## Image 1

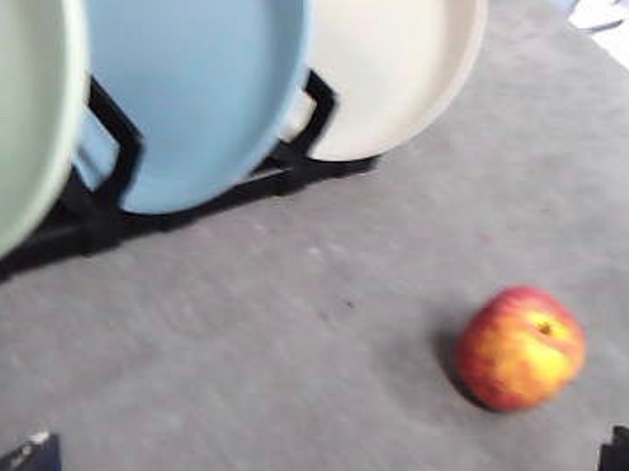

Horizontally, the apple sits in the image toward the right.
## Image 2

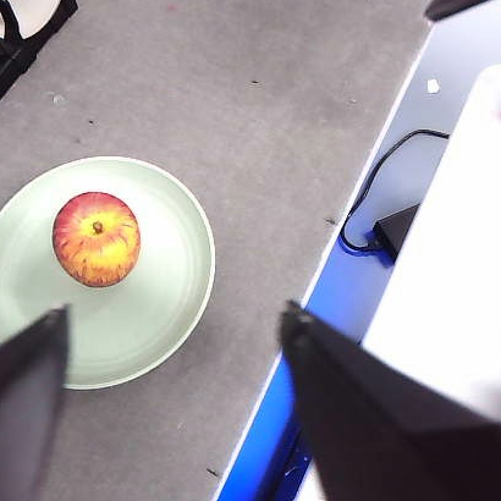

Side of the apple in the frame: left.
